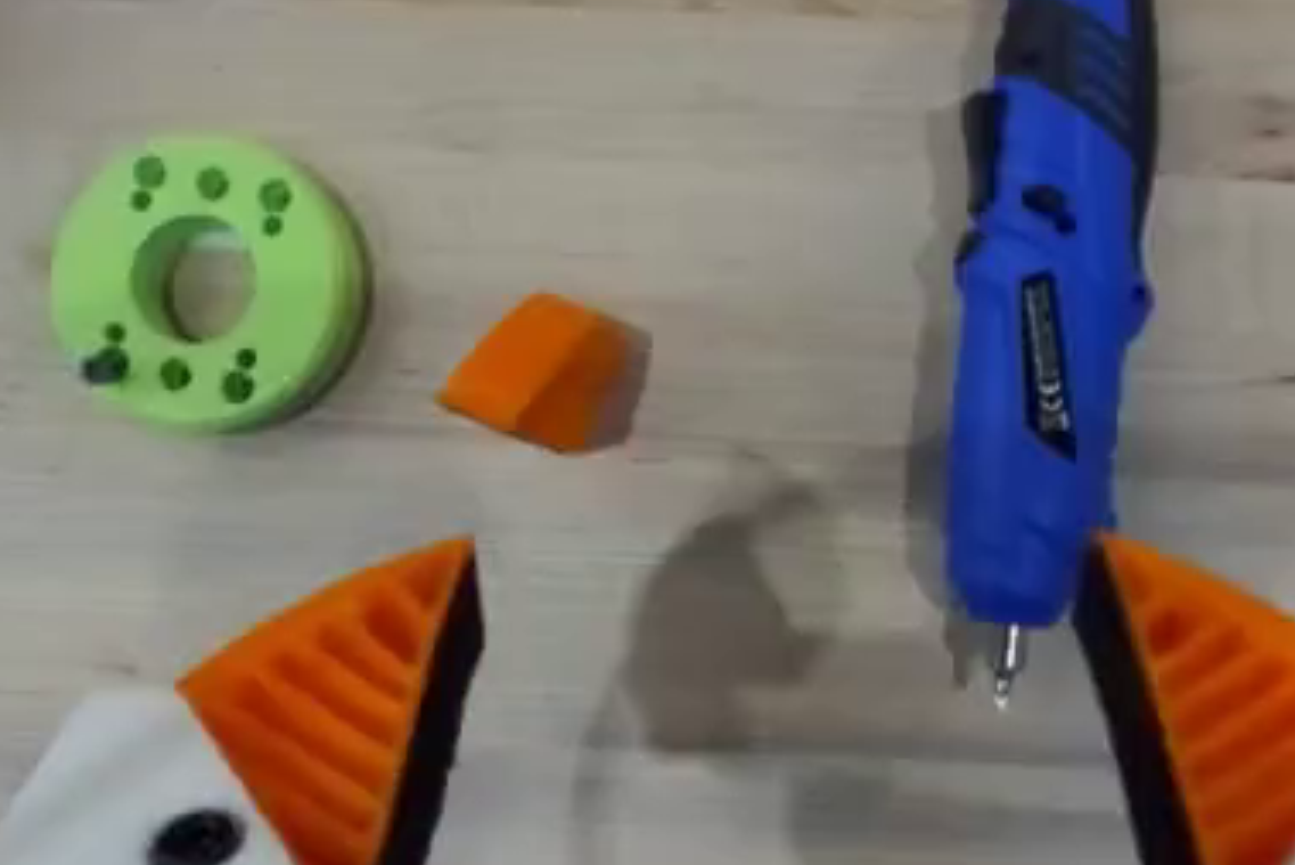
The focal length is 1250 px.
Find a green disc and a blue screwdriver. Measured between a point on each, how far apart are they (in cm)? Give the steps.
Green disc: at (196, 186), depth ~ 36.8 cm
Blue screwdriver: at (1064, 117), depth ~ 34.3 cm
Difference across the image ~ 25.0 cm
Depth difference = 36.8 - 34.3 = 2.5 cm
Total distance = sqrt(difference across the image**2 + depth difference**2) = sqrt(25.0**2 + 2.5**2) = 25.1 cm
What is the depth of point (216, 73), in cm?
39.0
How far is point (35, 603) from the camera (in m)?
0.39
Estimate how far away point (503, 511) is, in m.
0.38
